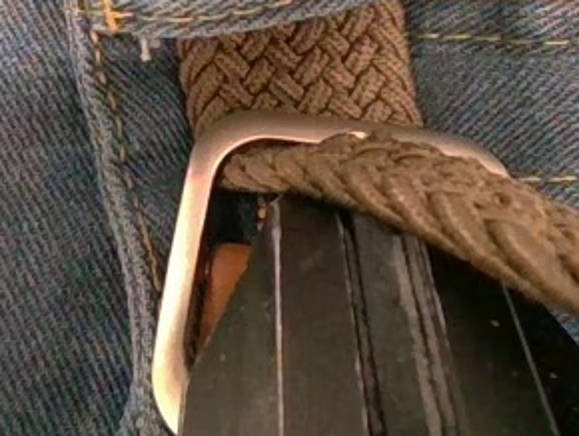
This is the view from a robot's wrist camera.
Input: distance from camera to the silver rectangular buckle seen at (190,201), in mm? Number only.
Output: 87
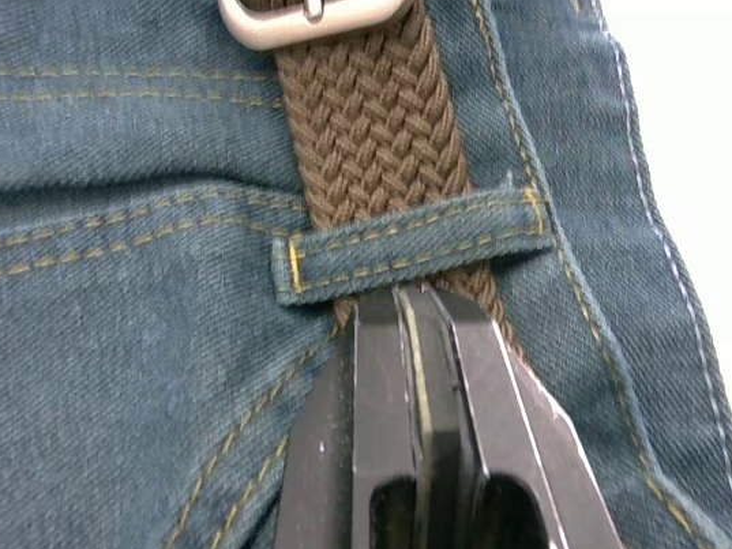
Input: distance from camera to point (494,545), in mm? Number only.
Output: 59
